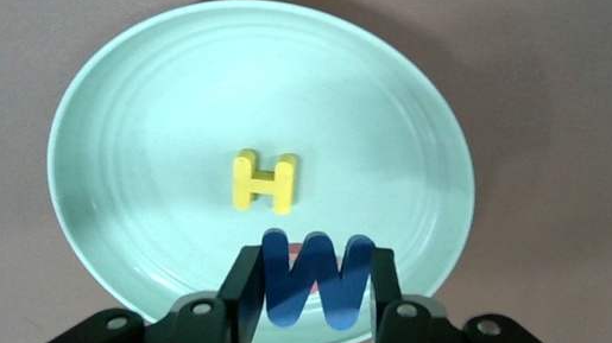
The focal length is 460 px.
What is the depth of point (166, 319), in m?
0.122
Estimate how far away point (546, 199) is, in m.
0.247
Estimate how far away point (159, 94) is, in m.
0.216
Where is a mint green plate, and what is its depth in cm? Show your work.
Position in the image: (207, 81)
Edges: (48, 173), (462, 135)
Apparent size = √((462 − 48)² + (173 − 135)²) = 416 px
Real size ≈ 18.9 cm
Depth = focal length × real size / apparent size = 460 × 18.9 / 416 = 20.9 cm
